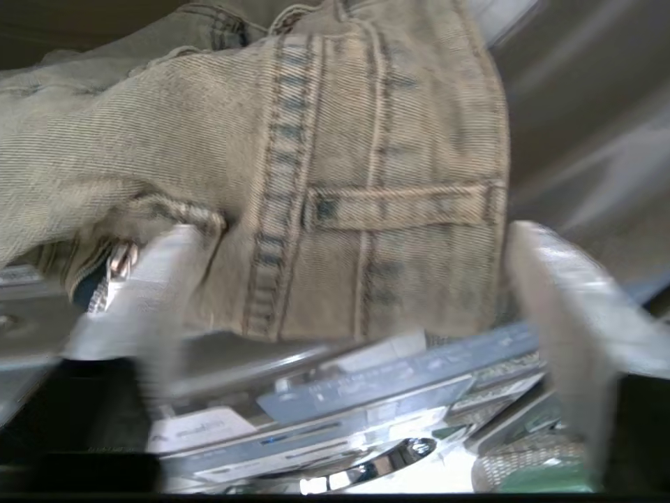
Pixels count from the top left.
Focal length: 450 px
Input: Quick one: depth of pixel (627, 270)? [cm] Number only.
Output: 26.0
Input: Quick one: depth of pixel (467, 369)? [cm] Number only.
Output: 33.5
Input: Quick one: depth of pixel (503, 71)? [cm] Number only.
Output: 15.7
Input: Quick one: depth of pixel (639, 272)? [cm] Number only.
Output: 26.8
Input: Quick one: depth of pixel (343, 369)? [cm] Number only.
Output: 26.2
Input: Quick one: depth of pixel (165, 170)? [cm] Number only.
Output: 11.2
